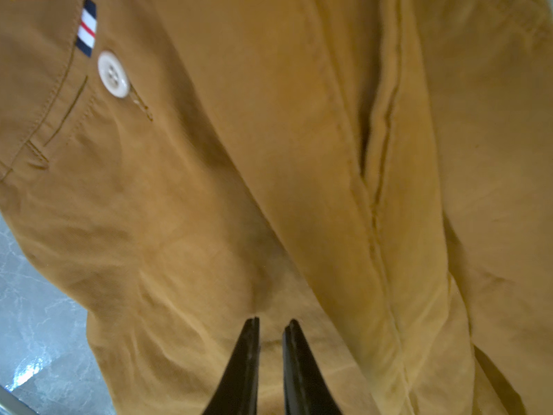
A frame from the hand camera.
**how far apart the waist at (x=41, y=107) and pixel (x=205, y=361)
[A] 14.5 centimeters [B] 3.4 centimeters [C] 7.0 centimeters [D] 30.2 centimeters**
[A] 14.5 centimeters

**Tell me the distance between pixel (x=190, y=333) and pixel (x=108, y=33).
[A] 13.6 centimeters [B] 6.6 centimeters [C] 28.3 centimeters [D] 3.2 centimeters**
[A] 13.6 centimeters

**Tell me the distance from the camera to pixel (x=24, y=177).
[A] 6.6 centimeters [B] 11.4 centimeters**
[B] 11.4 centimeters

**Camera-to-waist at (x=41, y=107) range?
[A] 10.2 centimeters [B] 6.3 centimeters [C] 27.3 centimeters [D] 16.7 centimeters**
[A] 10.2 centimeters

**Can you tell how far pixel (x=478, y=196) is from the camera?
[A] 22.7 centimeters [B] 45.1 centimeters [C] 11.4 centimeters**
[C] 11.4 centimeters

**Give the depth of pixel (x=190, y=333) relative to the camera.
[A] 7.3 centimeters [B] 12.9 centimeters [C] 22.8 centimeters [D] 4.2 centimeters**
[B] 12.9 centimeters

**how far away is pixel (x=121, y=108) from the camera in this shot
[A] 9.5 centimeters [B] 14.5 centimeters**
[A] 9.5 centimeters

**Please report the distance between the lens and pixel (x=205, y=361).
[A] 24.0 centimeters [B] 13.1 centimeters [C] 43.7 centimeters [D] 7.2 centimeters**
[B] 13.1 centimeters

